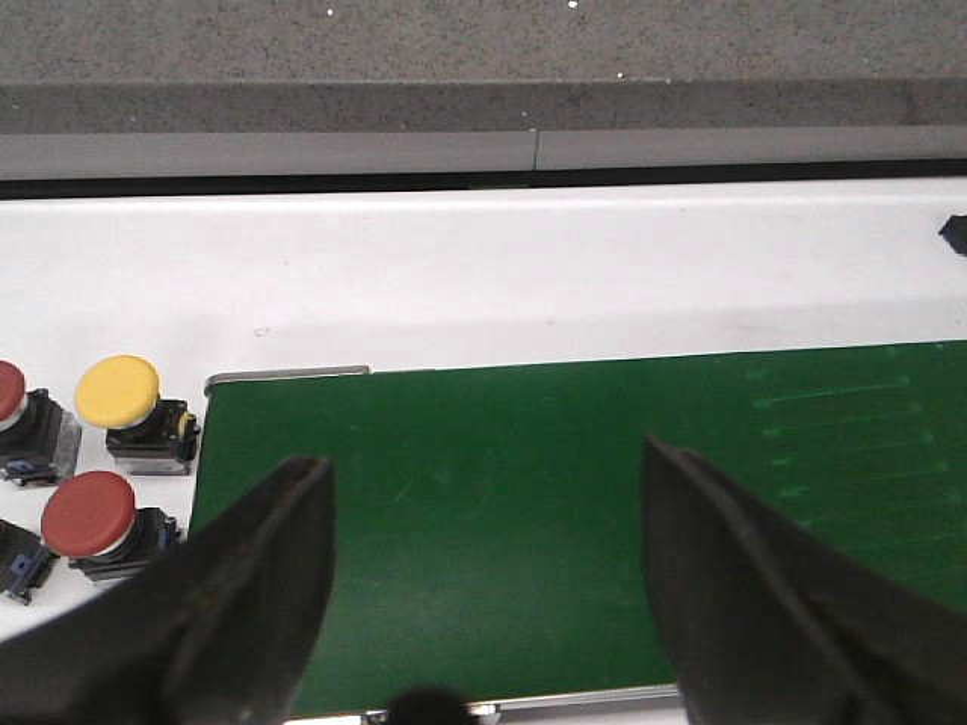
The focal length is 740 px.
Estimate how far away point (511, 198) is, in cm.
52.1
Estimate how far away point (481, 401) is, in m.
0.357
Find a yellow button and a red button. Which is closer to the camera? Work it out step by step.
Yellow button: pixel (115, 393), depth ≈ 34.7 cm
Red button: pixel (88, 514), depth ≈ 31.5 cm
Compare the depths: 31.5 < 34.7
Answer: red button
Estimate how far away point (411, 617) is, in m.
0.303
